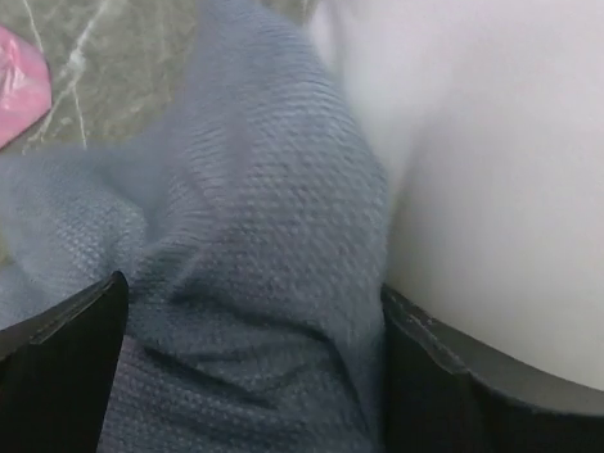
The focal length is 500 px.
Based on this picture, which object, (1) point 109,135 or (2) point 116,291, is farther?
(1) point 109,135

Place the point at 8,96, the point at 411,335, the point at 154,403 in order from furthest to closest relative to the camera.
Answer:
the point at 8,96 > the point at 154,403 > the point at 411,335

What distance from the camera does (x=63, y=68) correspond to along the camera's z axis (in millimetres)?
398

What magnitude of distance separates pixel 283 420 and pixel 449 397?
0.160 ft

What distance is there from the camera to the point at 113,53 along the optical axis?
1.388 feet

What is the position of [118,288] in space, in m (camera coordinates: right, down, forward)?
(-0.052, 0.017, 0.138)

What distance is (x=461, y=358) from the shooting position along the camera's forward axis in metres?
0.090

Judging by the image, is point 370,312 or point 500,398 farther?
point 370,312

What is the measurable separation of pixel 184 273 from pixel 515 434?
9.4 centimetres

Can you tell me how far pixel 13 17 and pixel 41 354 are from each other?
39.2cm

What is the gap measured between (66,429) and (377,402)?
2.85 inches

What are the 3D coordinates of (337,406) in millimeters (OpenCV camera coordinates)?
(9, 44, 123)

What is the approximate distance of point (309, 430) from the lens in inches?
4.74

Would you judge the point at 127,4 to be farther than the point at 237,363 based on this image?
Yes

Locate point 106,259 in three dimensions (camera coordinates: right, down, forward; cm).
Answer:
(-5.9, 1.0, 14.7)

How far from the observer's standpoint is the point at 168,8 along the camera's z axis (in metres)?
0.459

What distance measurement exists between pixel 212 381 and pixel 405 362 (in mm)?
49

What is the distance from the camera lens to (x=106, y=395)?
0.419 ft

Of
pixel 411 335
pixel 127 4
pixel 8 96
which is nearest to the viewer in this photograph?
pixel 411 335

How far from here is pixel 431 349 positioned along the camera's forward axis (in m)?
0.096

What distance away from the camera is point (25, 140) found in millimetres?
373

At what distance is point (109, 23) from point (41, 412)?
16.27 inches

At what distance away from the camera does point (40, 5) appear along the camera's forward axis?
1.296ft
